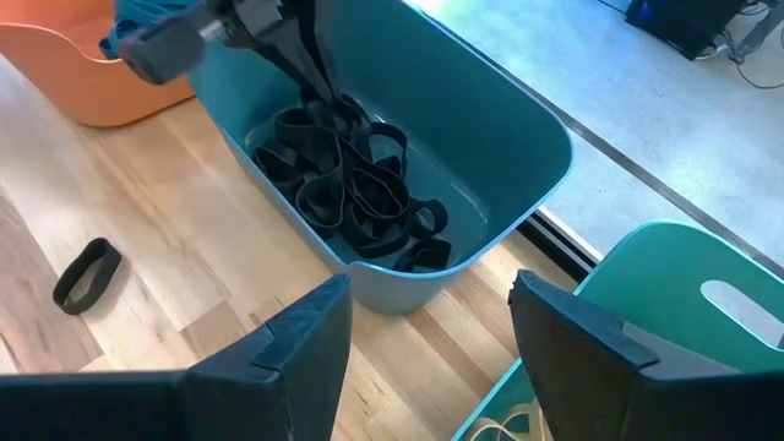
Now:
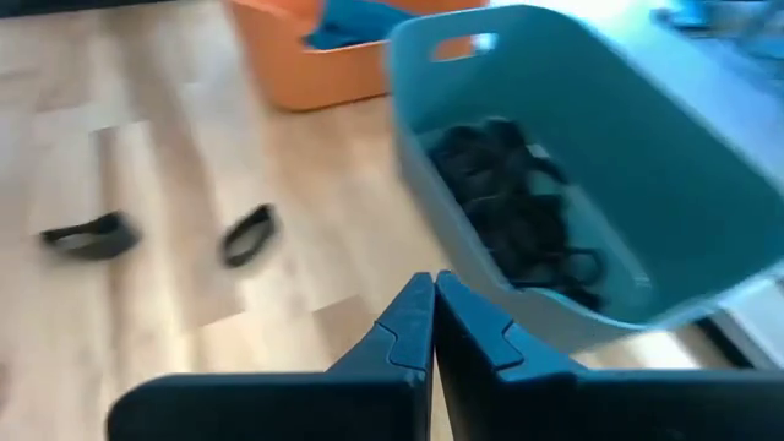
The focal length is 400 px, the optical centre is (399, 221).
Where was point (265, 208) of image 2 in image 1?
[100, 242]
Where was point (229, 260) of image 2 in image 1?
[70, 307]
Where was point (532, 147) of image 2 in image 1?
[368, 114]
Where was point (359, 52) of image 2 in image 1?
hidden
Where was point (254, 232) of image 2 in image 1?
[91, 270]
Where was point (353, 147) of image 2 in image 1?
[189, 151]
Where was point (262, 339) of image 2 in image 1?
hidden
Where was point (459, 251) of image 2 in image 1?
[308, 235]
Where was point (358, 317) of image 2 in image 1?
[229, 321]
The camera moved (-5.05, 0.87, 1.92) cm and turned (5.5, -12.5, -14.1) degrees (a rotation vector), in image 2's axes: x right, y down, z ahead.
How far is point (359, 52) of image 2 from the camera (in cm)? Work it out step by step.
In image 1: hidden, so can't triangulate
Depth: about 36.4 cm
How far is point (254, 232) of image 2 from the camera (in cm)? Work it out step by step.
In image 1: (91, 270)
Lens distortion: small
Without the rotation = (91, 270) rotated by (-5.5, 12.5, 14.1) degrees = (203, 243)
Parallax in x = 203 - 254 = -51 px
Pixels from centre = 203 - 399 = -196 px
Depth = (focal length * move right - pixels from centre * move ahead) / parallax = (400 * (-5.05) - (-196) * 1.92) / (-51) = (-2020 - (-376.32)) / (-51) = -1643.68 / (-51) = 32.2 cm
